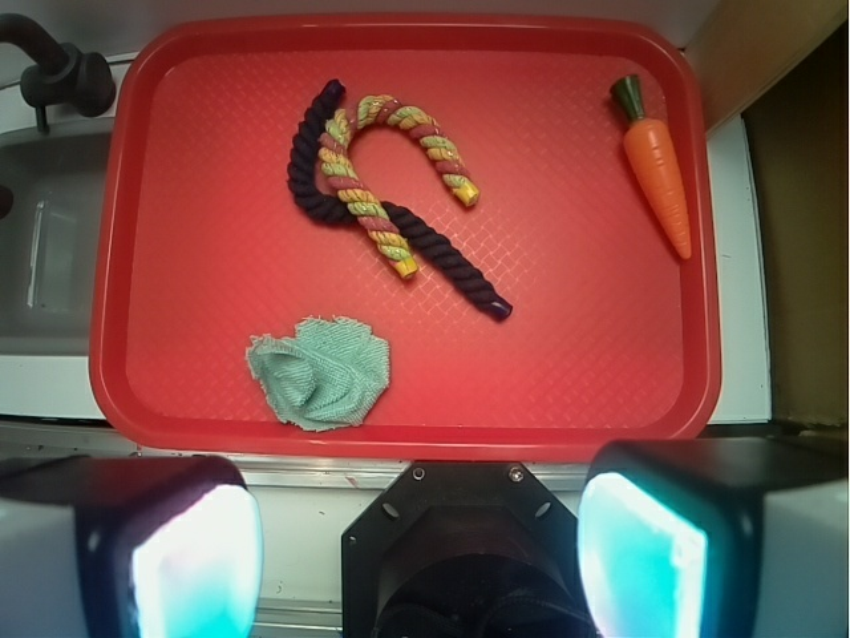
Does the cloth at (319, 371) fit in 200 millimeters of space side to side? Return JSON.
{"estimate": true}
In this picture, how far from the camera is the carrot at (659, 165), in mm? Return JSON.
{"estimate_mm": 269}
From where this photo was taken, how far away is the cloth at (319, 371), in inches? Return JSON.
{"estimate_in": 10.6}
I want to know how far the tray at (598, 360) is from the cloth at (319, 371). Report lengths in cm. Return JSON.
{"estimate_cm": 17.6}
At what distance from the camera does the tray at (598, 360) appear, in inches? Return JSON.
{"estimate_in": 10.9}
